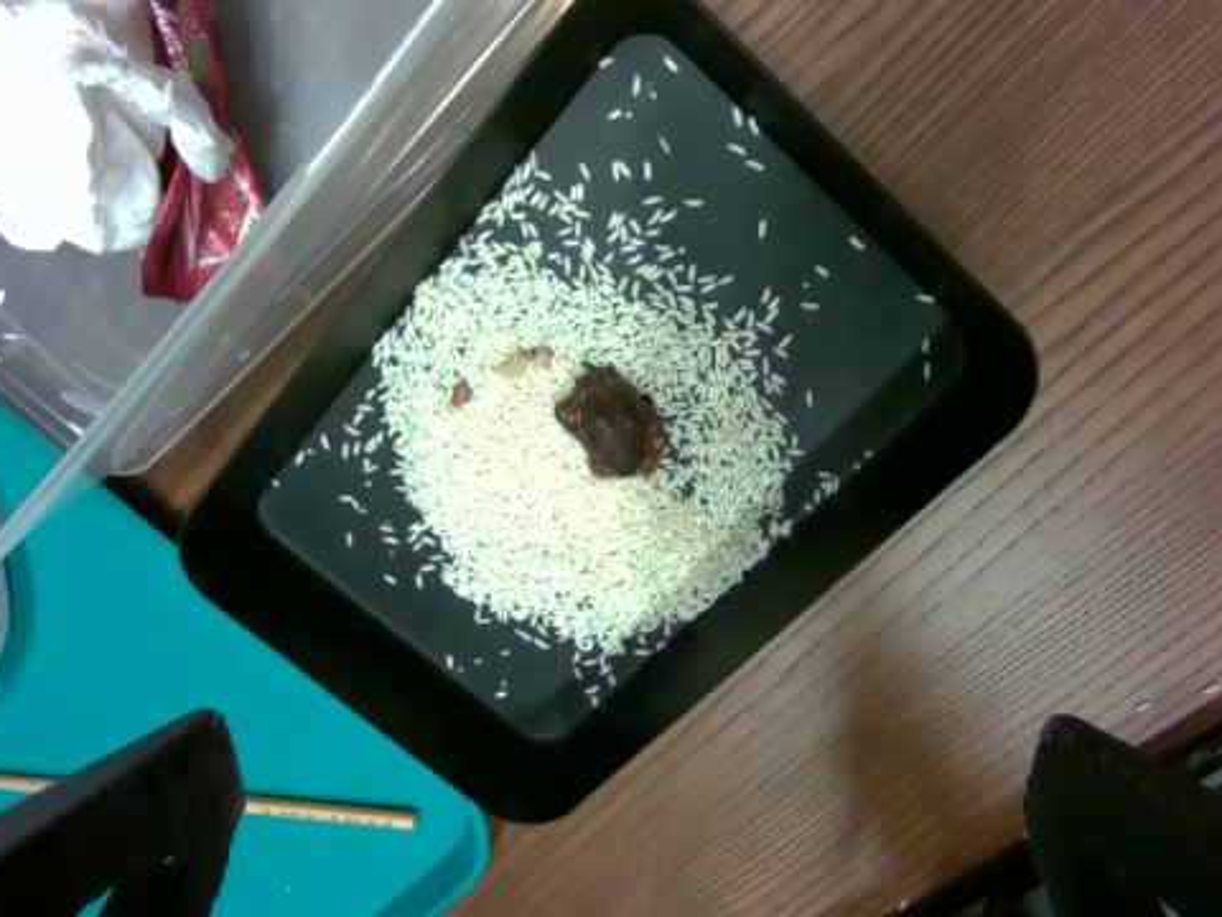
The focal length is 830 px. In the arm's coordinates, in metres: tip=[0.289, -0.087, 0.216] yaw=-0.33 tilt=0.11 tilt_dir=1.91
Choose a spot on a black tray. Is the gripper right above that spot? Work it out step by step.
Black tray: pixel (525, 750)
Where the gripper would land: (672, 346)
Error right in the image ≈ -0.060 m
Error up in the image ≈ -0.181 m
Image right, in the arm's axes = (cos(yaw), sin(yaw)) = (cos(-0.33), sin(-0.33)) = (0.946, -0.324)
Image up, in the arm's axes = (-sin(yaw), cos(yaw)) = (0.324, 0.946)
Move = error right × image right + error up × image up = -0.060 × (0.946, -0.324) + (-0.181) × (0.324, 0.946) = (-0.115, -0.152) m
Target = tip + move = (0.289, -0.087) + (-0.115, -0.152) = (0.174, -0.239) m
Length of the move = √((-0.115)² + (-0.152)²) = 0.191 m
Lined up (within 0.02 m)? 0.191 ≥ 0.02, so no
